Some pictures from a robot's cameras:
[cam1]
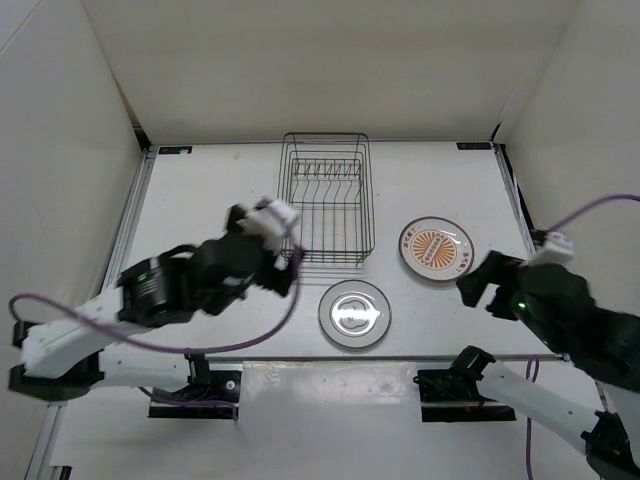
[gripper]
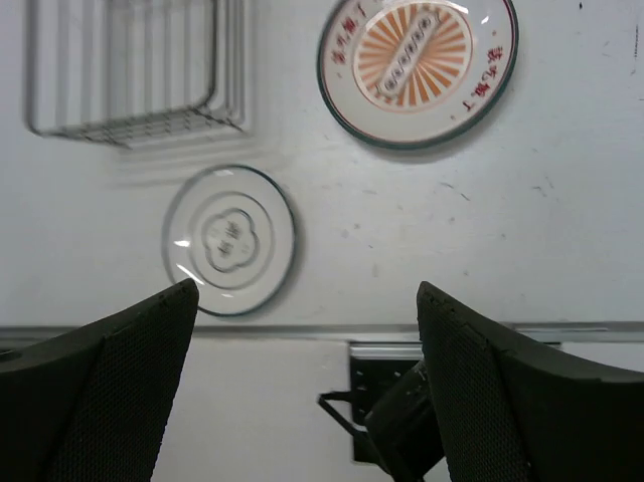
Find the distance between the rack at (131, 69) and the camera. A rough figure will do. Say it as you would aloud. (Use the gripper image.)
Twenty-one inches
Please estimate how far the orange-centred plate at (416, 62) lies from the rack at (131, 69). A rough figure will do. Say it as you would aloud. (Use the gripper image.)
Fifteen inches
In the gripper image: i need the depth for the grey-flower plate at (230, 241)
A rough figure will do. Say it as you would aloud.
Nineteen inches
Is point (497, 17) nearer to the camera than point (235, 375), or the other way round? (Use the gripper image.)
Point (497, 17)
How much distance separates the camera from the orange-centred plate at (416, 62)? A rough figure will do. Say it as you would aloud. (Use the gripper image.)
Sixteen inches
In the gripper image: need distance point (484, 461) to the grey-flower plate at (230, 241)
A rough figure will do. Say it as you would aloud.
Seventeen inches
